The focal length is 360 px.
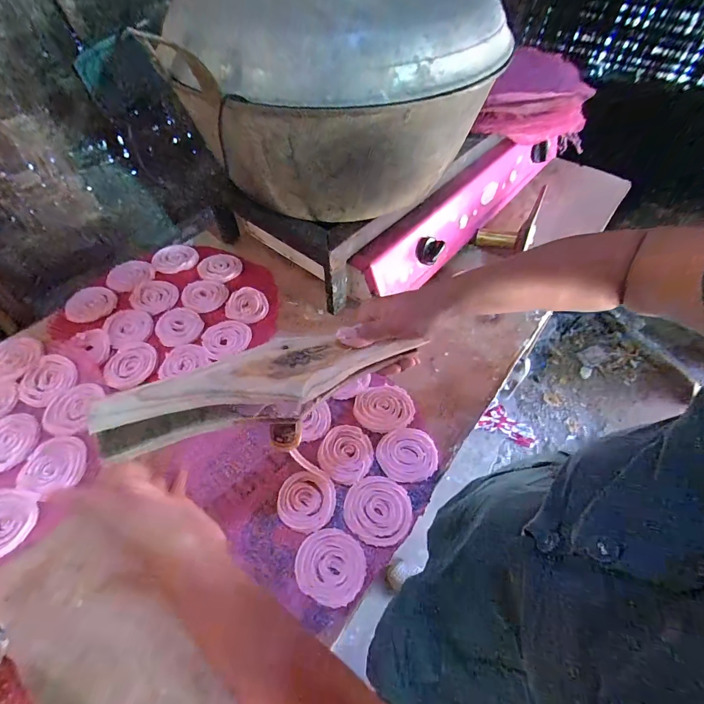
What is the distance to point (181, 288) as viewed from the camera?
2.088 ft

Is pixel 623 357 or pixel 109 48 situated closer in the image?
pixel 109 48

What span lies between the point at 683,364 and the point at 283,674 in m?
2.122

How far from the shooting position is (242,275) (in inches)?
26.46

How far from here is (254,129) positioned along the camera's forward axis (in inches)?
15.39

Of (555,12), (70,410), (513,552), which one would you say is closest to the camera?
(513,552)

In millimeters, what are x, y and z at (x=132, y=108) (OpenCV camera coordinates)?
(-446, -495, 721)

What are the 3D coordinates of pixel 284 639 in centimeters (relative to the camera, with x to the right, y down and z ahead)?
(-5.2, 22.4, 27.6)

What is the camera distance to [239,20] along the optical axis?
0.394 m

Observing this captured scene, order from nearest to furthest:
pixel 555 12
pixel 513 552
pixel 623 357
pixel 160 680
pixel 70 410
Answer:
pixel 160 680
pixel 513 552
pixel 70 410
pixel 555 12
pixel 623 357

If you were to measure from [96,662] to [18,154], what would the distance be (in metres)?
0.782

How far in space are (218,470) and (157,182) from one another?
72.1cm

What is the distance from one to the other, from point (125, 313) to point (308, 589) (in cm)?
51.4

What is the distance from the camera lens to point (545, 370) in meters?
1.678

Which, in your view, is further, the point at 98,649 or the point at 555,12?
the point at 555,12

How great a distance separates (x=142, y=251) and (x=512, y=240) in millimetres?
829

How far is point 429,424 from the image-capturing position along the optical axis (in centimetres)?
49.9

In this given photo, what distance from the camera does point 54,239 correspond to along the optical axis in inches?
28.28

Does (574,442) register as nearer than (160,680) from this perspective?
No

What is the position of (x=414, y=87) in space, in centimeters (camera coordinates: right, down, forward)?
(6.3, -26.9, 36.0)

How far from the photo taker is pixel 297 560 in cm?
38.8

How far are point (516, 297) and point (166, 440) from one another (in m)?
0.361

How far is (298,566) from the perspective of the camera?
1.262ft
